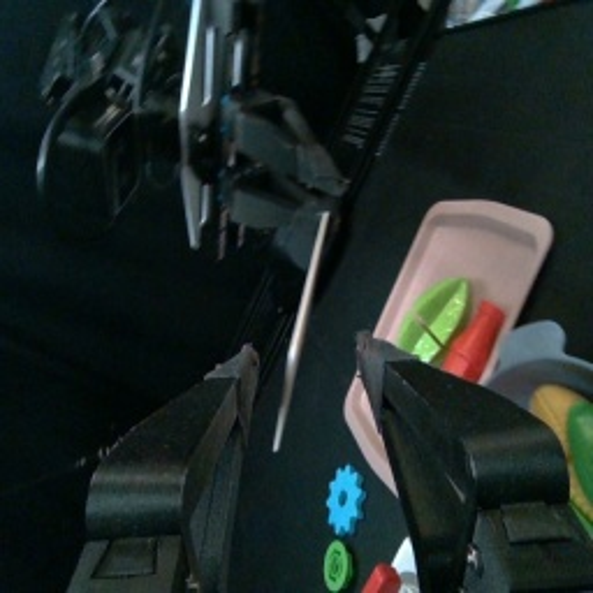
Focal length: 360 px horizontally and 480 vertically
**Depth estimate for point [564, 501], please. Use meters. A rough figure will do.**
0.07 metres

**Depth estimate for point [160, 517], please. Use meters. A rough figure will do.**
0.07 metres

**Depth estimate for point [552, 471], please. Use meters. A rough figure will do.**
0.07 metres

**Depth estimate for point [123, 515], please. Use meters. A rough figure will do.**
0.07 metres

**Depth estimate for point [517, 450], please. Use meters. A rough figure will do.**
0.07 metres

